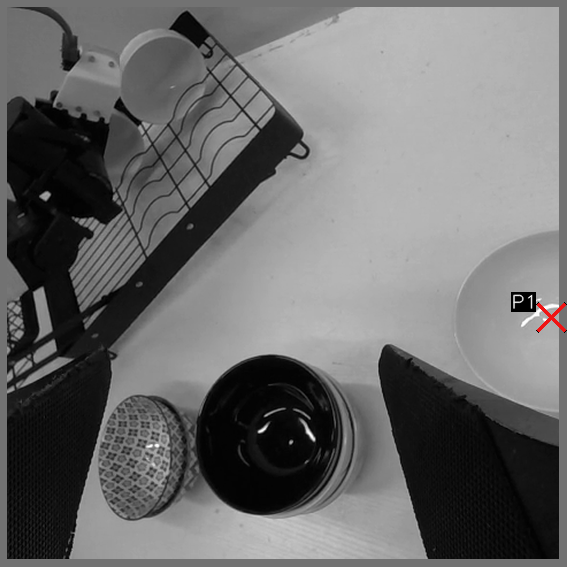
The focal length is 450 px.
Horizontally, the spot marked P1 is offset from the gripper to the right.
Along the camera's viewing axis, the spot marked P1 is 32.7 cm out.
